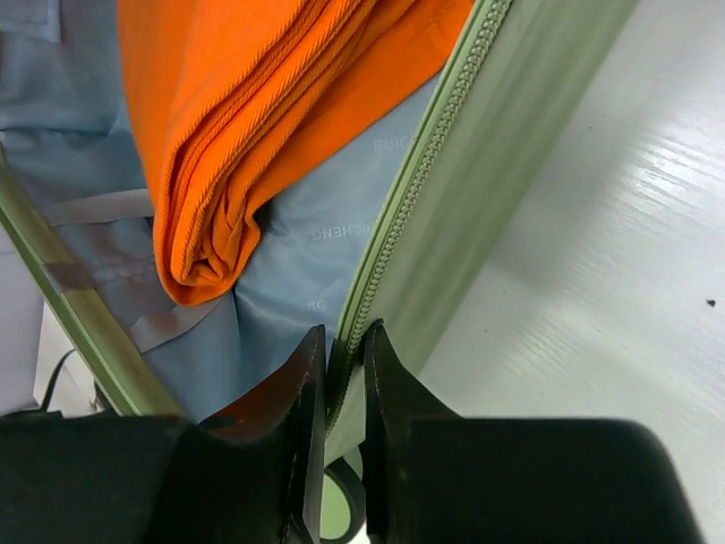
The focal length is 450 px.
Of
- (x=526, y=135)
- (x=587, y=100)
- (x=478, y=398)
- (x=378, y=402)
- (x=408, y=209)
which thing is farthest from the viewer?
(x=478, y=398)

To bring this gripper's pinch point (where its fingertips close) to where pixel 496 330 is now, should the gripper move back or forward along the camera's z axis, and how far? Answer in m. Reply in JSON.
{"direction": "forward", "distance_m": 0.078}

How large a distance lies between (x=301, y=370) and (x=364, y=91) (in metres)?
0.17

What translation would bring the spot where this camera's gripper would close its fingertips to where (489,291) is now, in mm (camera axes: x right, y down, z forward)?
(69, -11, 78)

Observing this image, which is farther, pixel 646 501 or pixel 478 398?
pixel 478 398

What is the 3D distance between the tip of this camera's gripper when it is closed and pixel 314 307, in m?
0.14

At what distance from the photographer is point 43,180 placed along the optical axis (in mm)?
354

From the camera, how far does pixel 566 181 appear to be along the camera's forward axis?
0.20 metres

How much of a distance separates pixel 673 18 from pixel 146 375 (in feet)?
0.97

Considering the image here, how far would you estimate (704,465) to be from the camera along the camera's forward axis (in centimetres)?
17.8

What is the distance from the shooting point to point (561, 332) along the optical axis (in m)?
0.21

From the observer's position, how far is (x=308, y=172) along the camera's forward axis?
265mm

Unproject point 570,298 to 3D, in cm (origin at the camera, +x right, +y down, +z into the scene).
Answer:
(9.4, 1.1, 20.3)

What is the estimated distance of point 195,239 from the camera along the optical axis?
0.805ft

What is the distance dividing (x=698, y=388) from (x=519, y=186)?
107 millimetres

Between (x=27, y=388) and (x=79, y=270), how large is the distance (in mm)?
571

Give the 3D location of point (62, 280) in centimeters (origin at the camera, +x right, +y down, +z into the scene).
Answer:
(-19.2, 0.3, 28.2)

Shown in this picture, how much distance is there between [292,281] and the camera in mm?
289

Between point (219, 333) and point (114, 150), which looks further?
point (114, 150)

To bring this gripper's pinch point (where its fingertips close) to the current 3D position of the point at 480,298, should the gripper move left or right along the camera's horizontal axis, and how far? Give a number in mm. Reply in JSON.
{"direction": "right", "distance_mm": 65}

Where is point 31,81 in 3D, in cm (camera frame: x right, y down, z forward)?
(-28.0, -16.3, 37.1)

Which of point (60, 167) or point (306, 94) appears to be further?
point (60, 167)

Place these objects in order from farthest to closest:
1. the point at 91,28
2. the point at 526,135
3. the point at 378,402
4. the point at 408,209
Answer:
the point at 91,28
the point at 526,135
the point at 408,209
the point at 378,402

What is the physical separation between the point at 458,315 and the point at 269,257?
0.13 meters

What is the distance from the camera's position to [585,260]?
0.648ft

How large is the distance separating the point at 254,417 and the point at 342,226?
198 mm

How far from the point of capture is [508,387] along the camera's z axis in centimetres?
22.6
